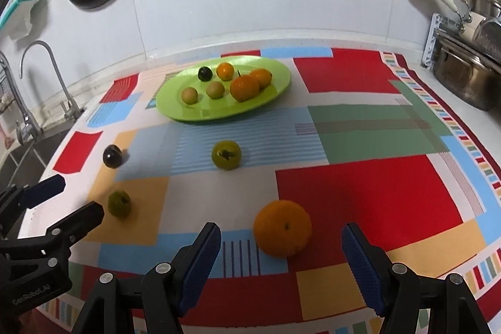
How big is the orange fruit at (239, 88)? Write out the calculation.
True span ≈ 4.0 cm
Edges: (230, 93), (258, 81)
Apparent span = √((258 − 230)² + (93 − 81)²) = 30 px
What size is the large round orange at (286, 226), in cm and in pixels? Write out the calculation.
True span ≈ 4.0 cm
Edges: (254, 237), (310, 219)
Apparent span = √((310 − 254)² + (237 − 219)²) = 59 px
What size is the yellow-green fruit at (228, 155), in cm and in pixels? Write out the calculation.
True span ≈ 2.9 cm
Edges: (211, 155), (241, 155)
Apparent span = 241 − 211 = 30 px
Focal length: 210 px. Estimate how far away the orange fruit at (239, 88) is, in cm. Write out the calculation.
Distance from the camera = focal length × true span ÷ apparent span = 210 × 4.0 ÷ 30 = 28.0 cm
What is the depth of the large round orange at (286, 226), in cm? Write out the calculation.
Distance from the camera = focal length × true span ÷ apparent span = 210 × 4.0 ÷ 59 = 14.2 cm
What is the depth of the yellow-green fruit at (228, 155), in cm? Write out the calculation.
Distance from the camera = focal length × true span ÷ apparent span = 210 × 2.9 ÷ 30 = 20.3 cm
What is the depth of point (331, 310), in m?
0.12
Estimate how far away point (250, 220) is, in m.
0.17
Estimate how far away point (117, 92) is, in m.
0.35
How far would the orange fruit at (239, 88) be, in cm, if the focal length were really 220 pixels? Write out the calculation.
Distance from the camera = focal length × true span ÷ apparent span = 220 × 4.0 ÷ 30 = 29.3 cm
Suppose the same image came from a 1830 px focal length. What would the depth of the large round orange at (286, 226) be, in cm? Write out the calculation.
Distance from the camera = focal length × true span ÷ apparent span = 1830 × 4.0 ÷ 59 = 124.1 cm
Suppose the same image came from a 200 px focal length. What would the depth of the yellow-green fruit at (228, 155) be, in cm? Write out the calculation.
Distance from the camera = focal length × true span ÷ apparent span = 200 × 2.9 ÷ 30 = 19.3 cm
